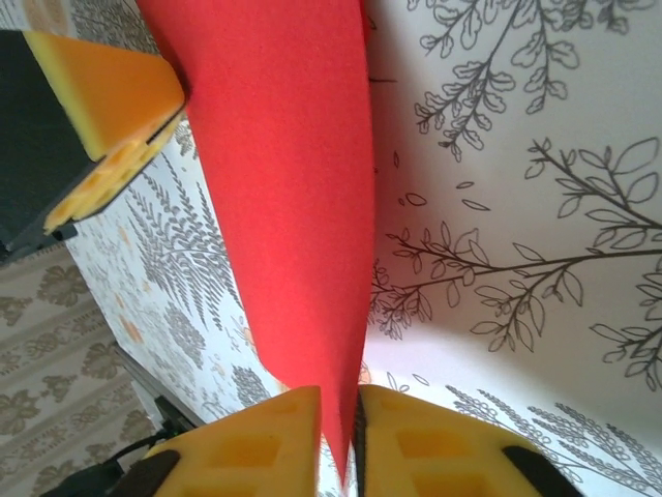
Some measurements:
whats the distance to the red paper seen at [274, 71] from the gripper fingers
About 8.0 cm straight-line.
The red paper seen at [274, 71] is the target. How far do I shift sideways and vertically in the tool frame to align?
Go 1.5 cm to the left and 6.9 cm up.
